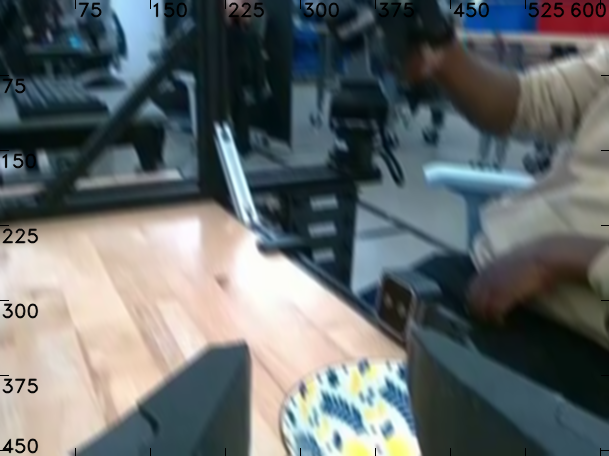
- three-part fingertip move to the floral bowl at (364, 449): 44 mm to the right, 168 mm down, 180 mm forward.
